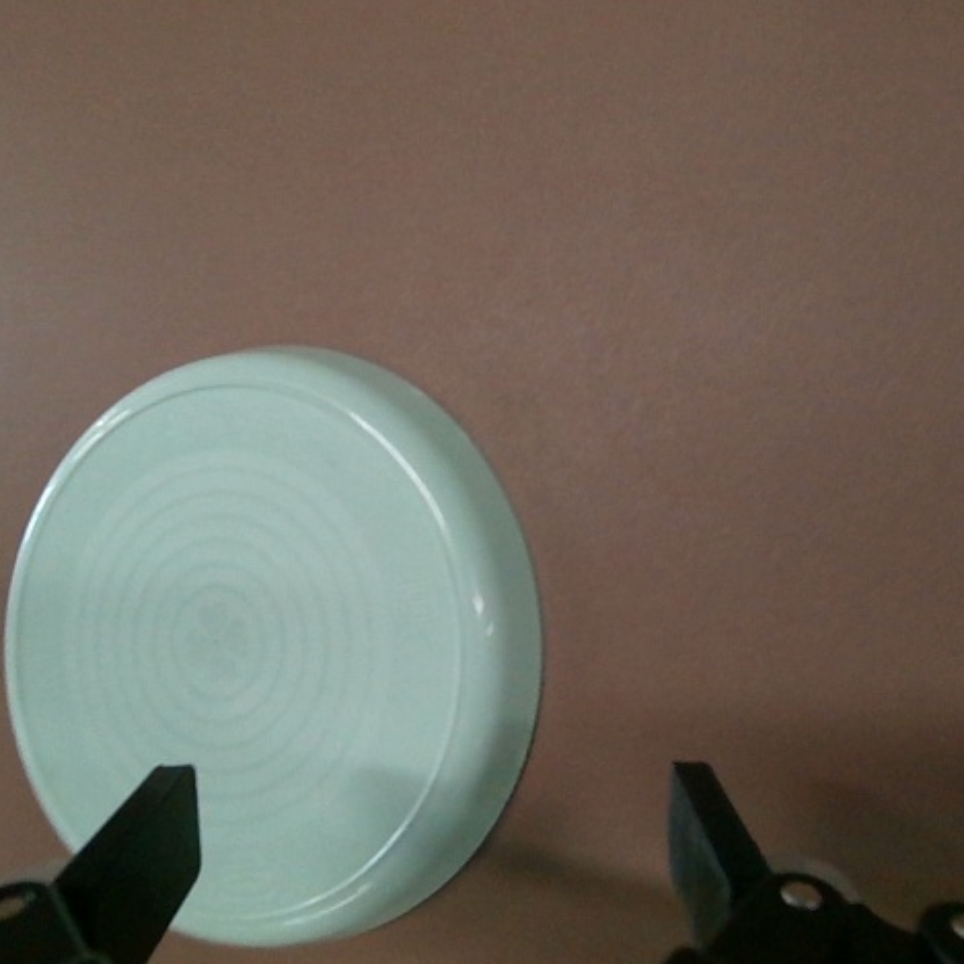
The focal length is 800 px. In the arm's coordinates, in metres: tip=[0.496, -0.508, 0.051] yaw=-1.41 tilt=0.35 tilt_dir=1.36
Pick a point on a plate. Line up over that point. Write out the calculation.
Plate: at (274, 584)
Going straight down, the gripper lands at: (493, 730)
Gap right in the picture ≈ -0.065 m
Gap up in the picture ≈ 0.036 m
Picture right, in the arm's axes = (cos(yaw), sin(yaw)) = (cos(-1.41), sin(-1.41)) = (0.160, -0.987)
Picture up, in the arm's axes = (-sin(yaw), cos(yaw)) = (0.987, 0.160)
Move = gap right * picture right + gap up * picture up = -0.065 * (0.160, -0.987) + 0.036 * (0.987, 0.160) = (0.025, 0.070) m
New position = tip + move = (0.496, -0.508) + (0.025, 0.070) = (0.521, -0.438) m
Length of the move = sqrt(0.025^2 + 0.070^2) = 0.074 m
Already lined up (within 0.02 m)? 0.074 >= 0.02, so no
